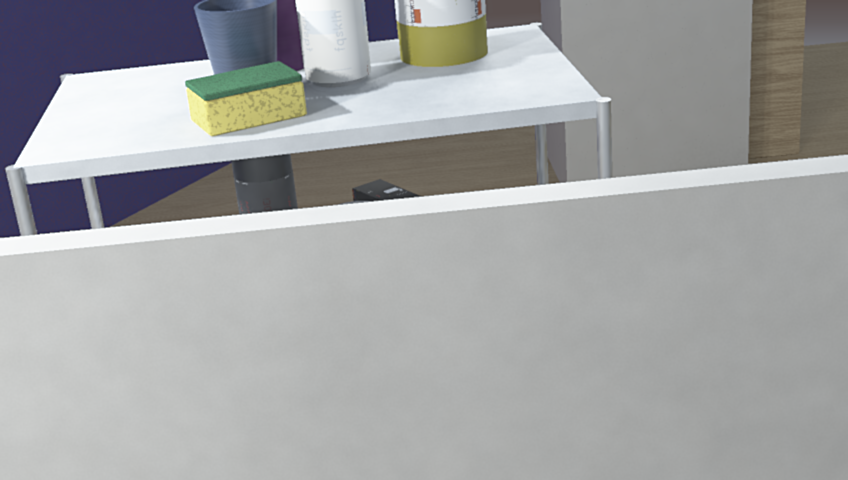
From the look of it, the sponge at pixel 246,98 is 102.7 cm from the camera.
In the real scene, the sponge at pixel 246,98 and point 788,405 are separated by 58.8 cm, point to point.
Comparing point 721,140 with the cup at pixel 238,33, the object at greater depth is point 721,140.
Measured point to point, point 811,320 and the cup at pixel 238,33 are 65.8 cm apart.
